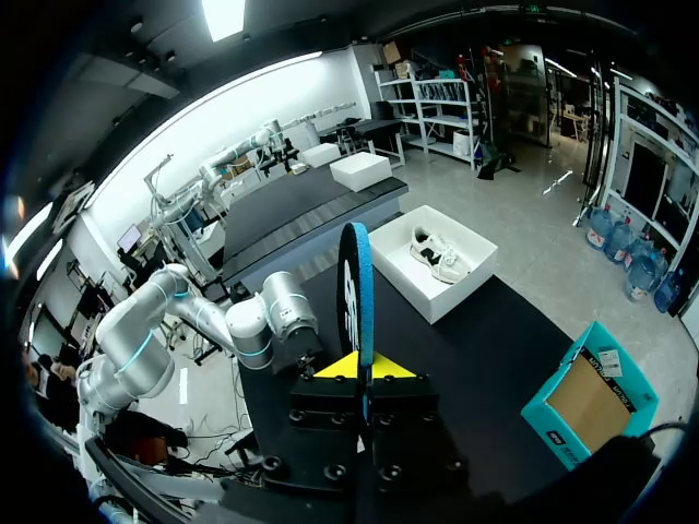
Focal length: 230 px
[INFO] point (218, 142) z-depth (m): 3.136
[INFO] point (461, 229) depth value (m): 0.763
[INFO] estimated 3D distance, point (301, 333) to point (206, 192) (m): 1.280
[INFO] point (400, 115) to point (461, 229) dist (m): 4.445
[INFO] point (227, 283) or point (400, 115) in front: point (227, 283)
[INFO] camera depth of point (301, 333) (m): 0.422
